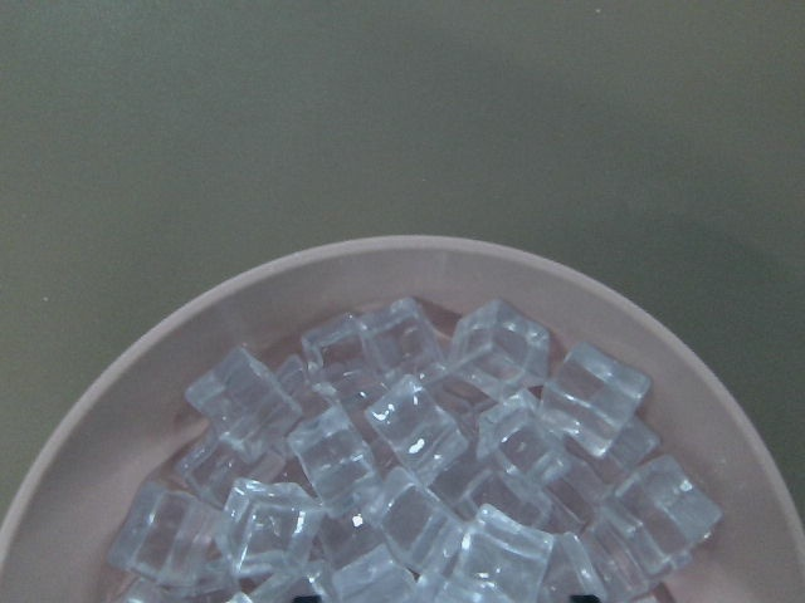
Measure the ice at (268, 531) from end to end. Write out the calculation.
Real size: about 2.7 cm
Opposite edges: (258, 574), (280, 483)
Apparent size = sqrt((280 - 258)^2 + (574 - 483)^2) = 94 px
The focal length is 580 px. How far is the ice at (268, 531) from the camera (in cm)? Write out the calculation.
Depth = focal length * real size / apparent size = 580 * 2.7 / 94 = 16.7 cm
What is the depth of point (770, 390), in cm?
25.9
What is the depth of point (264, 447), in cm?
17.9
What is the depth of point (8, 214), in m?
0.237
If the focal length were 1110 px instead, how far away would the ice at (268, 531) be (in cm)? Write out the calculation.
Depth = focal length * real size / apparent size = 1110 * 2.7 / 94 = 31.9 cm
